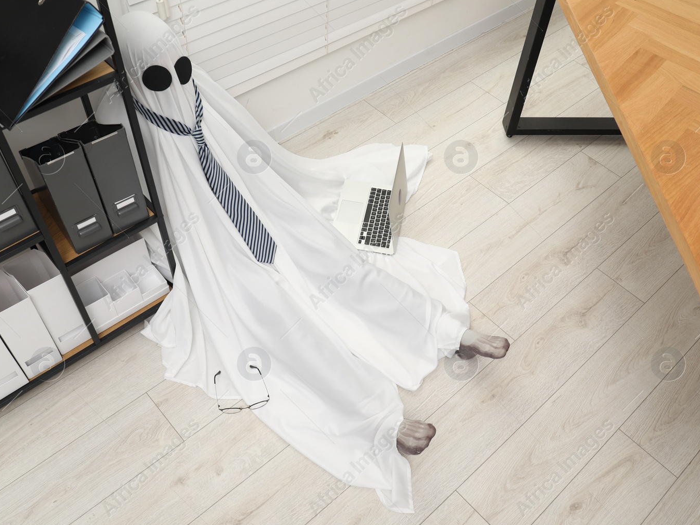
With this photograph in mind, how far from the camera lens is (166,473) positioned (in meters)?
1.68

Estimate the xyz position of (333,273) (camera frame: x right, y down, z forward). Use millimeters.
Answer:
(-51, 35, 1858)

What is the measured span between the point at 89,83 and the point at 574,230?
1.82 metres

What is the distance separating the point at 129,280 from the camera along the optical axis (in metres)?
1.87

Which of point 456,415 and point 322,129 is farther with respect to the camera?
point 322,129

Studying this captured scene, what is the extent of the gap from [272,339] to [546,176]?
57.4 inches

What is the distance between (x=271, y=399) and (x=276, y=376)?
0.07 meters

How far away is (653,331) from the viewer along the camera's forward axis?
6.75 feet

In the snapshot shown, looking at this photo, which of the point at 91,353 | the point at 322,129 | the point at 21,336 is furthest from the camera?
the point at 322,129

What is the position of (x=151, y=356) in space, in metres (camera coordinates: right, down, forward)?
(-0.65, 0.31, 1.92)

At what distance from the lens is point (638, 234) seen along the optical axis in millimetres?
2331

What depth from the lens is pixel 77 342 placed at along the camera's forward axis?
5.89 feet

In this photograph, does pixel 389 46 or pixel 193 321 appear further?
pixel 389 46

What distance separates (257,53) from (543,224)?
1315 mm

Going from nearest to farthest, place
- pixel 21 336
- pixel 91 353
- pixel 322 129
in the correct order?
pixel 21 336
pixel 91 353
pixel 322 129

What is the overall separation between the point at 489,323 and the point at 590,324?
0.36m

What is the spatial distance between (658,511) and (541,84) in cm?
206

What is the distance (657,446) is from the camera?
180 centimetres

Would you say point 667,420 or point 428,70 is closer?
point 667,420

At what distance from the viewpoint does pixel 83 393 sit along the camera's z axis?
71.9 inches

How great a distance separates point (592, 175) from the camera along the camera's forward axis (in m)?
2.54

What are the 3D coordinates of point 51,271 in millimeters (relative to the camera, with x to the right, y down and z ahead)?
(-865, 25, 1701)

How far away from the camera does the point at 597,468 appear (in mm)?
1749
